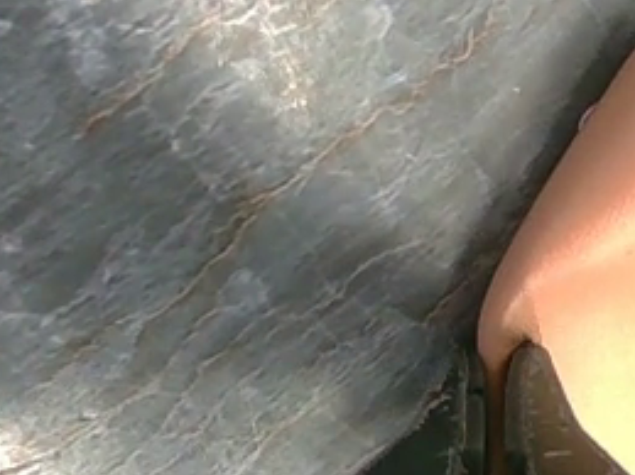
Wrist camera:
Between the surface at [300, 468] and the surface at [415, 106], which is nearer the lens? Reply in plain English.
Pretty sure it's the surface at [415, 106].
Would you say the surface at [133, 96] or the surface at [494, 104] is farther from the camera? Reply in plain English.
The surface at [494, 104] is the more distant one.
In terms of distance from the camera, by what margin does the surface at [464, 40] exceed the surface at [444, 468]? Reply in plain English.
About 2.4 cm further away.
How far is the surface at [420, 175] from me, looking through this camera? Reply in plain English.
It's roughly 12.7 cm from the lens.
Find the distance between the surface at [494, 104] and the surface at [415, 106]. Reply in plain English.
My estimate is 1.2 cm.
